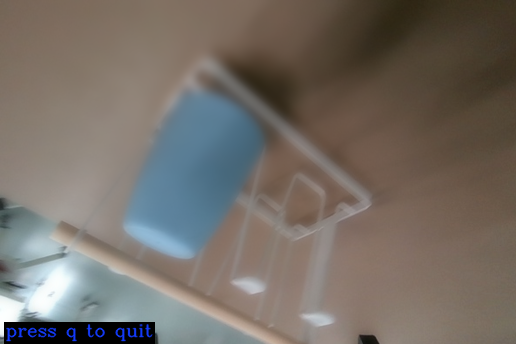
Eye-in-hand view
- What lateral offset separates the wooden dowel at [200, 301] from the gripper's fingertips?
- left 55 millimetres
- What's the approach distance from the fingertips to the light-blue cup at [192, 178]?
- 63 millimetres
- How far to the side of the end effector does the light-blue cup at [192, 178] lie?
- left 48 millimetres
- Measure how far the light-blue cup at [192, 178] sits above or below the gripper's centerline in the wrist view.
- up 80 millimetres
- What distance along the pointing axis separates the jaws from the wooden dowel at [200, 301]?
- 107 millimetres
